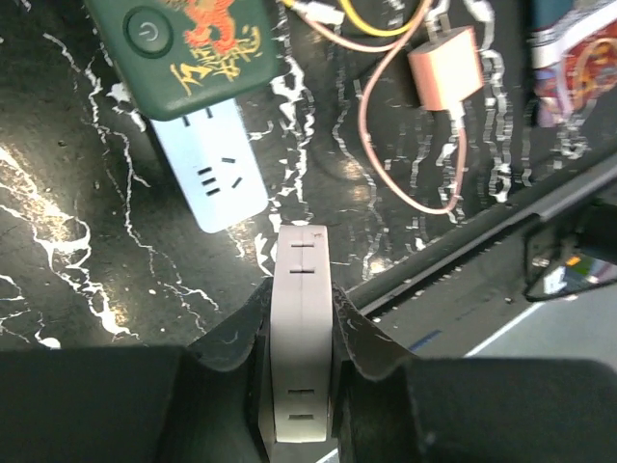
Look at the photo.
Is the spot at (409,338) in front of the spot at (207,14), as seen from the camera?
No.
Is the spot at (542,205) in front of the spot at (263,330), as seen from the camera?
No.
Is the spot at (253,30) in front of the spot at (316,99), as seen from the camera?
Yes.
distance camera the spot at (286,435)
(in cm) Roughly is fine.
From where the picture was taken, the spot at (286,435) is about 11 centimeters away.
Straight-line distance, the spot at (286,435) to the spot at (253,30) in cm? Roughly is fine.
Measured point to point, the spot at (286,435) and the spot at (253,30) are 14 centimeters apart.
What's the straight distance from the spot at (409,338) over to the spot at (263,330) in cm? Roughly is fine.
The vector from the spot at (409,338) to the spot at (263,330) has a length of 31 centimeters.
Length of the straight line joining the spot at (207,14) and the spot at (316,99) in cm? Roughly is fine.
The direct distance between the spot at (207,14) and the spot at (316,99) works out to 13 centimeters.
